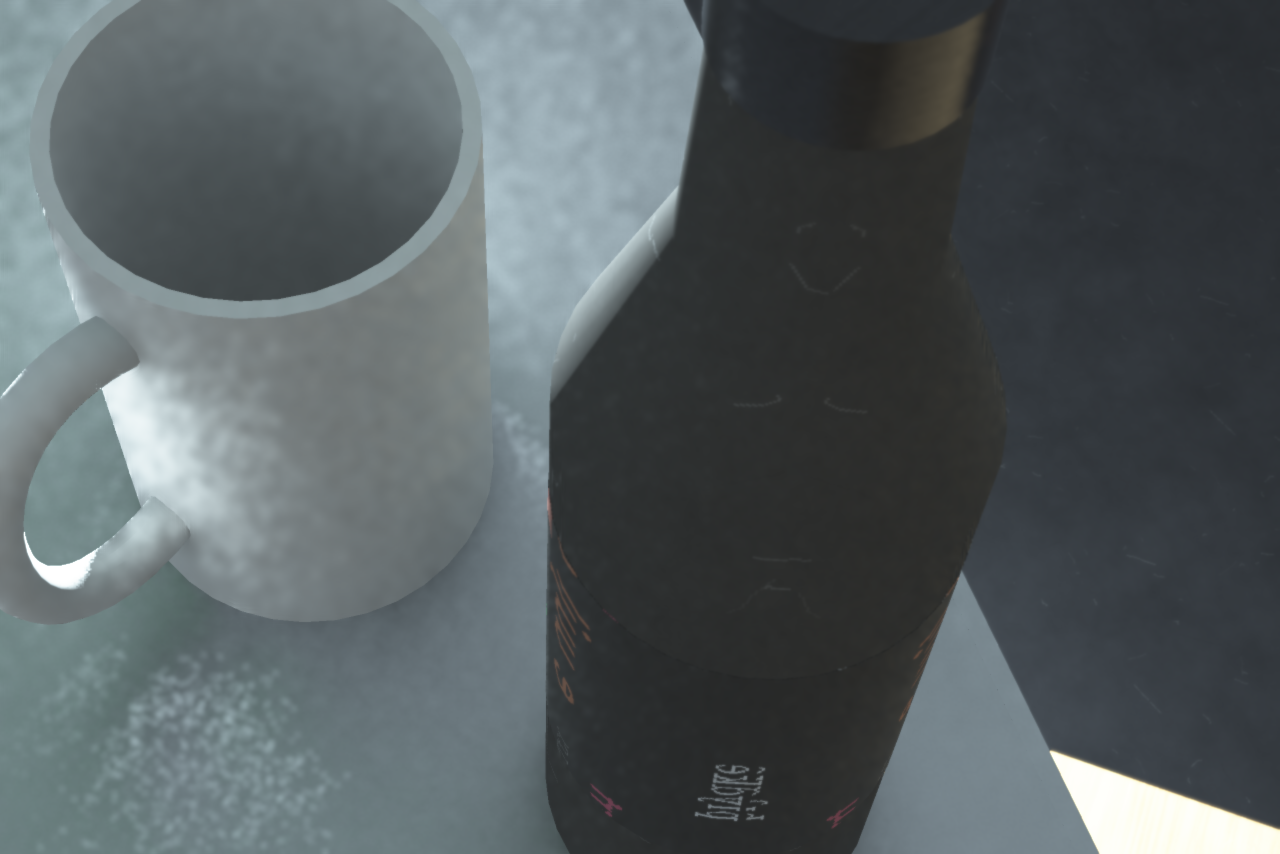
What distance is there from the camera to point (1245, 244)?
188.6cm

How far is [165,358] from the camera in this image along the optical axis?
13.90 inches

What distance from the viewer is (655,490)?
28.1 centimetres

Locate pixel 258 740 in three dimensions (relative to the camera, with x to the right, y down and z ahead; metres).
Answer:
(-0.070, 0.057, 0.421)

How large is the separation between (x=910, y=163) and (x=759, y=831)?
15.7 cm

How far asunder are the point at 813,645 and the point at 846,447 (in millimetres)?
38

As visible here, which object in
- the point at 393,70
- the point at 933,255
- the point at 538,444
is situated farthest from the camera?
the point at 538,444

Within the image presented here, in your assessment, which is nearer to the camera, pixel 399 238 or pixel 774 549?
pixel 774 549

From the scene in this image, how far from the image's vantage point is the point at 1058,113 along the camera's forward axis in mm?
1943

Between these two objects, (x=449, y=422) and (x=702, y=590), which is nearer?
(x=702, y=590)

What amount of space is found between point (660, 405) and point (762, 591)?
28 mm

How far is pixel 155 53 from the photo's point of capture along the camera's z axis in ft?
1.24

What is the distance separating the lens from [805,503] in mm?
275

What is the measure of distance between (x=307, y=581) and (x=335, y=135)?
0.264 ft

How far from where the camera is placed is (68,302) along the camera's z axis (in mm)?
465

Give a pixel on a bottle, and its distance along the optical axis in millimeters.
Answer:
(772, 441), 269 millimeters

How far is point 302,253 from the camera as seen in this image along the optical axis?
44.3cm

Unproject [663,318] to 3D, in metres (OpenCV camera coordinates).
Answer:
(0.003, -0.013, 0.269)
